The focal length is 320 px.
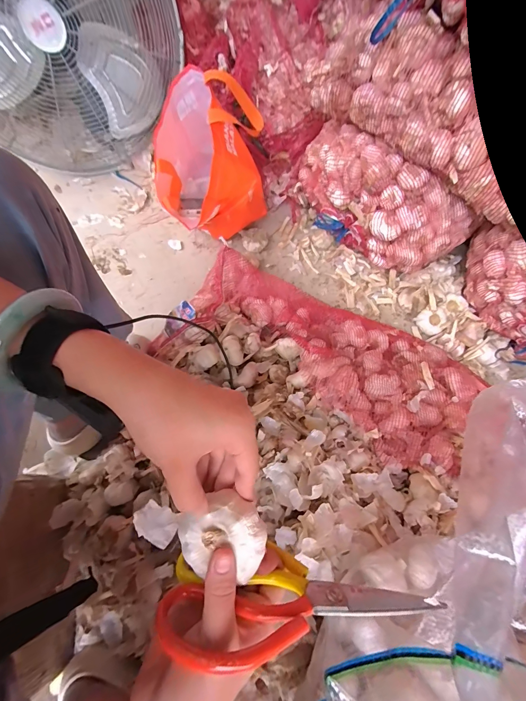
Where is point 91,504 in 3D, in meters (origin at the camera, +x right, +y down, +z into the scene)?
(-0.287, 0.258, 0.528)

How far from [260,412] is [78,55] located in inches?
33.54

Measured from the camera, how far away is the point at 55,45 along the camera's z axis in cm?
64.7

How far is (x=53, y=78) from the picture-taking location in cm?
72.1

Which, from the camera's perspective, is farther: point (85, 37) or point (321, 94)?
point (85, 37)

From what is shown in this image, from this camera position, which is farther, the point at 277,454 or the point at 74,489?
the point at 74,489

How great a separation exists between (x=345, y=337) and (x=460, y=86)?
412mm

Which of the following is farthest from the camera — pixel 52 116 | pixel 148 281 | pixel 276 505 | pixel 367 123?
pixel 52 116

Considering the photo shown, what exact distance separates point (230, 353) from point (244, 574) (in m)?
0.411

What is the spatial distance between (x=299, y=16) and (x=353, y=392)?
89.2cm

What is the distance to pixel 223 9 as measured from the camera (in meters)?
0.776

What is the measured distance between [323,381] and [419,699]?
0.388 metres

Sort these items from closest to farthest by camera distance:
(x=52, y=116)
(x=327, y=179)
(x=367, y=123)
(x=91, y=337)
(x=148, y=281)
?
(x=91, y=337), (x=367, y=123), (x=327, y=179), (x=148, y=281), (x=52, y=116)

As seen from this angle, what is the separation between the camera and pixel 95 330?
21.4 cm

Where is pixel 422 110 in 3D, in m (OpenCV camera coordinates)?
(0.248, -0.372, 0.489)

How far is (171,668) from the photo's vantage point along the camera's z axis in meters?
0.195

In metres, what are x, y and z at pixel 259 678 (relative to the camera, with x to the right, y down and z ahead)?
(-0.005, 0.473, 0.455)

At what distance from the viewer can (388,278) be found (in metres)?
0.733

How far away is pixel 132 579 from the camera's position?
45.4 centimetres

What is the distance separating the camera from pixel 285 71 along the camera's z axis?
2.516ft

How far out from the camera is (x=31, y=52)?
659 millimetres

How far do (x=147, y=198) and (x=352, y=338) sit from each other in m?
0.652

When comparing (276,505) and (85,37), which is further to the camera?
(85,37)
